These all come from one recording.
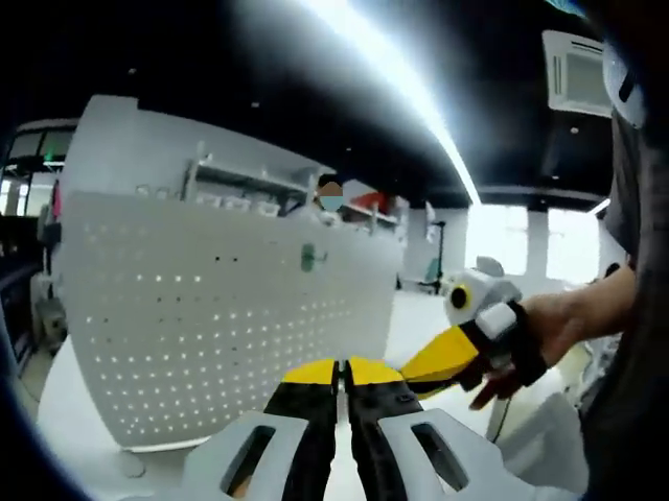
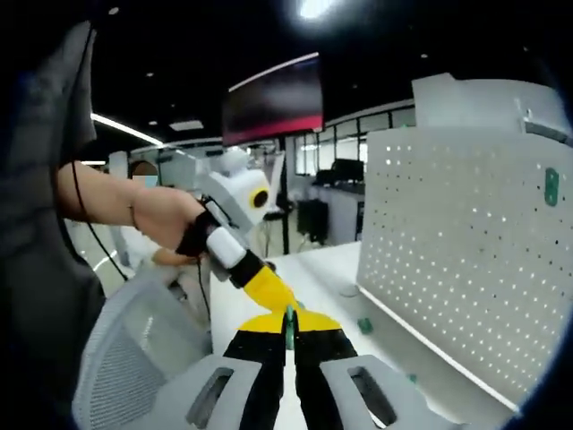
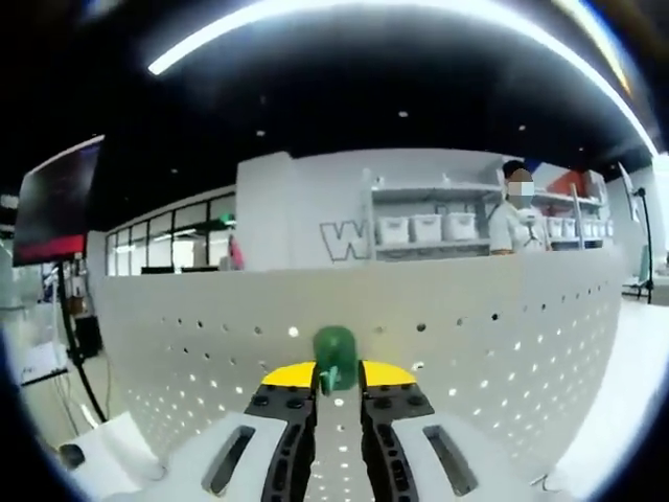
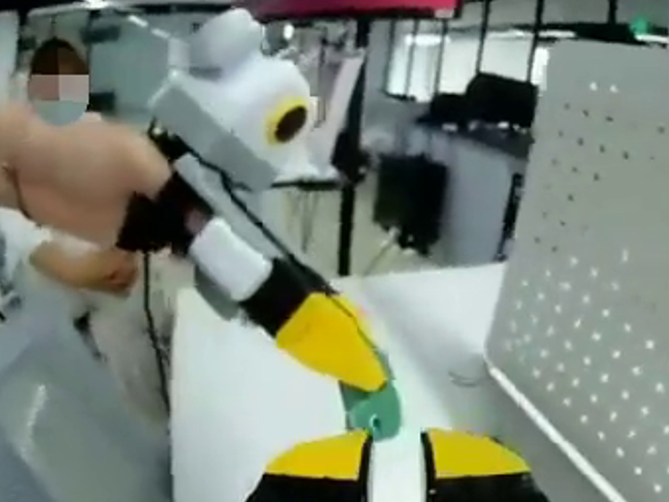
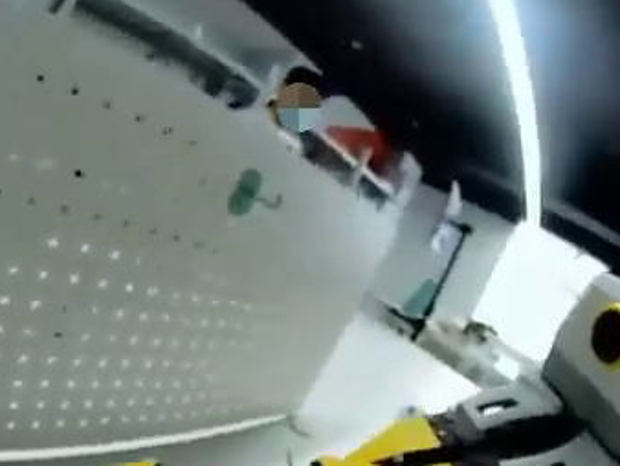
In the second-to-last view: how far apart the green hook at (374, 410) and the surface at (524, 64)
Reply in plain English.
The green hook at (374, 410) and the surface at (524, 64) are 16.4 feet apart.
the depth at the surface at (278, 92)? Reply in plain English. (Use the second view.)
The image puts the surface at (278, 92) at a depth of 2.1 feet.
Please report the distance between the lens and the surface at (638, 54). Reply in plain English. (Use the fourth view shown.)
The camera sees the surface at (638, 54) at a depth of 0.8 feet.
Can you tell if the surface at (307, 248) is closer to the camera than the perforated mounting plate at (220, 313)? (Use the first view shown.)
No.
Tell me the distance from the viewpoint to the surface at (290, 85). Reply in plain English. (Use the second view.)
The z-distance from the camera to the surface at (290, 85) is 2.0 feet.
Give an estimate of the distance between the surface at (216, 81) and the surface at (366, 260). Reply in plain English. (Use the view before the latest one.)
distance from the surface at (216, 81) to the surface at (366, 260) is roughly 8.0 feet
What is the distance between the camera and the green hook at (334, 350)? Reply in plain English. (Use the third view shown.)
From where the picture was taken, the green hook at (334, 350) is about 0.4 feet away.
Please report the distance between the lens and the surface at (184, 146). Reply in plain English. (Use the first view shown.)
Relative to the camera, the surface at (184, 146) sits at a depth of 6.6 feet.
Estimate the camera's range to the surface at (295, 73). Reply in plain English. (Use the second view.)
The surface at (295, 73) sits 1.9 feet from the camera.
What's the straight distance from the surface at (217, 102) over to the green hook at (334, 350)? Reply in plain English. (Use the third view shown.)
A string stretched from the surface at (217, 102) to the green hook at (334, 350) would measure 8.5 feet.
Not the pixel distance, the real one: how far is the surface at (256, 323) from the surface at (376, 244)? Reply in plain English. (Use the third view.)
The direct distance between the surface at (256, 323) and the surface at (376, 244) works out to 6.5 feet.
